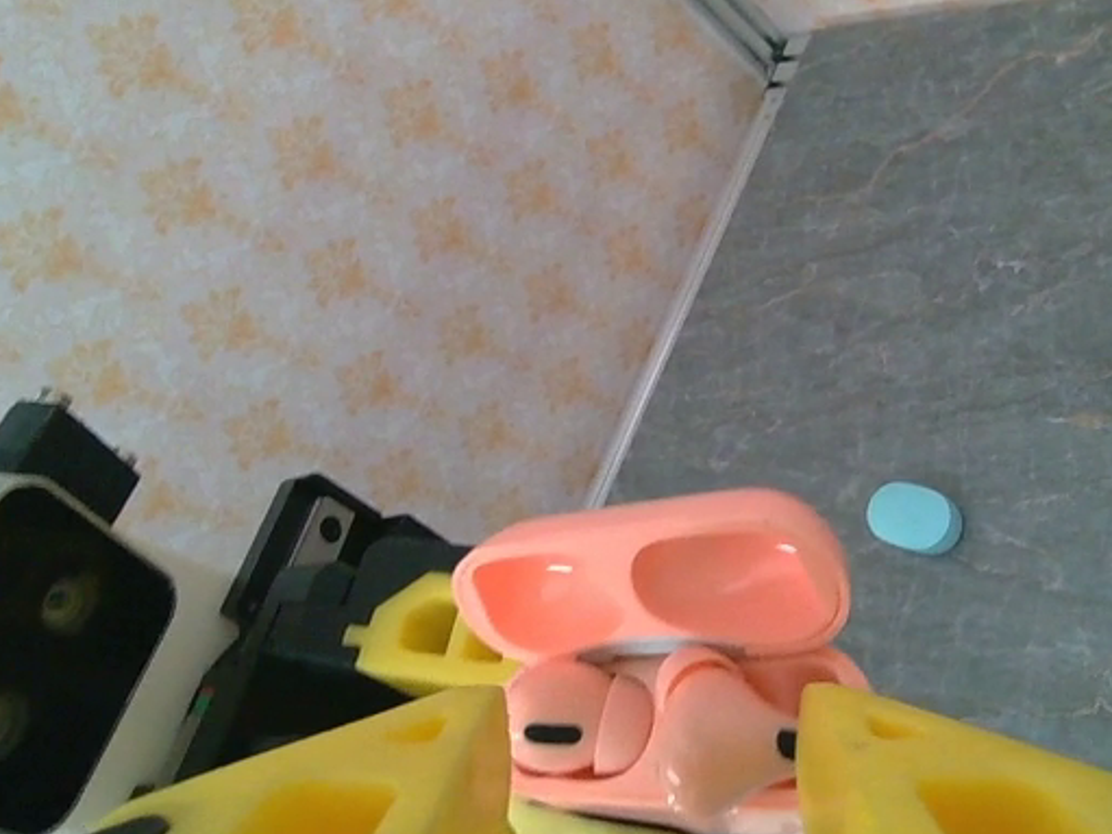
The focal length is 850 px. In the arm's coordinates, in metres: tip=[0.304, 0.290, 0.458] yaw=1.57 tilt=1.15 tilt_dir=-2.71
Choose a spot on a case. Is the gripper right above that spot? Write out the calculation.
Case: pixel (653, 804)
Spot straight below the gripper: (755, 741)
Error right in the image ≈ -0.017 m
Error up in the image ≈ -0.006 m
Image right, in the arm's axes = (cos(yaw), sin(yaw)) = (cos(1.57), sin(1.57)) = (0.001, 1.000)
Image up, in the arm's axes = (-sin(yaw), cos(yaw)) = (-1.000, 0.001)
Move = error right · image right + error up · image up = -0.017 · (0.001, 1.000) + (-0.006) · (-1.000, 0.001) = (0.006, -0.017) m
Goal = tip + move = (0.304, 0.290) + (0.006, -0.017) = (0.310, 0.273) m
Distance to move = √(0.006² + (-0.017)²) = 0.018 m
Lined up (within 0.02 m)? 0.018 < 0.02, so yes
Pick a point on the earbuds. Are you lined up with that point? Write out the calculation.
Earbuds: pixel (708, 739)
Spot straight below the gripper: (755, 741)
Error right in the image ≈ -0.006 m
Error up in the image ≈ 0.001 m
Image right, in the arm's axes = (cos(yaw), sin(yaw)) = (cos(1.57), sin(1.57)) = (0.001, 1.000)
Image up, in the arm's axes = (-sin(yaw), cos(yaw)) = (-1.000, 0.001)
Move = error right · image right + error up · image up = -0.006 · (0.001, 1.000) + 0.001 · (-1.000, 0.001) = (-0.001, -0.006) m
Goal = tip + move = (0.304, 0.290) + (-0.001, -0.006) = (0.303, 0.284) m
Distance to move = √((-0.001)² + (-0.006)²) = 0.006 m
Lined up (within 0.02 m)? 0.006 < 0.02, so yes
